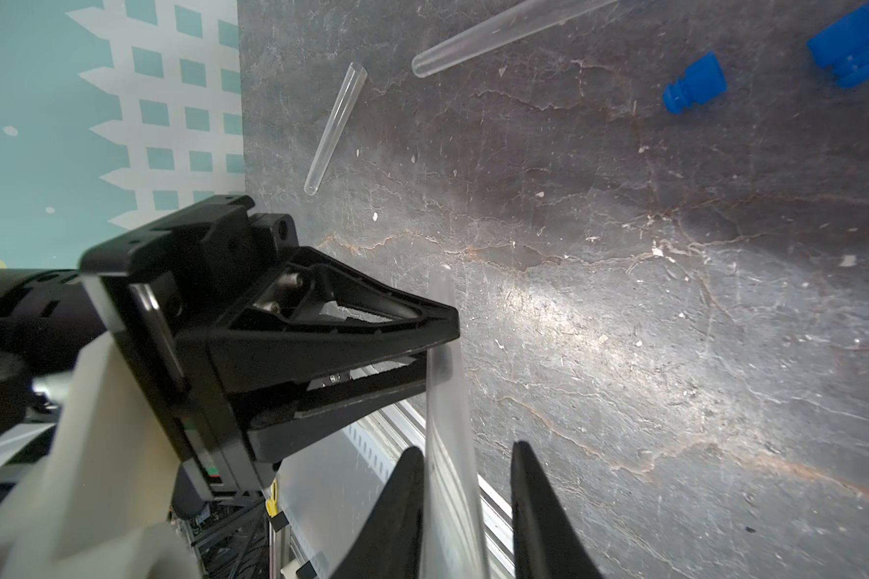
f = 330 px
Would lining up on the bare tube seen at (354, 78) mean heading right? No
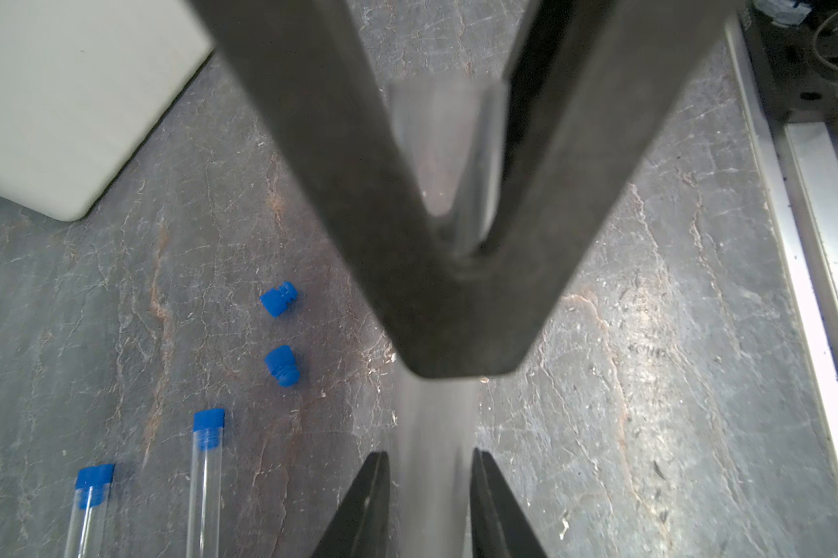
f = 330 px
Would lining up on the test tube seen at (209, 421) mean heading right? No
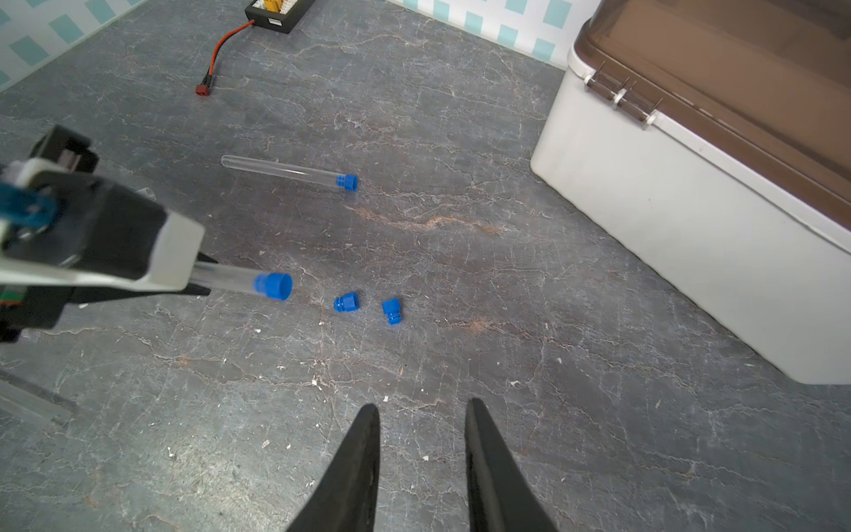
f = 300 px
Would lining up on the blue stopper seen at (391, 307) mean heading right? No
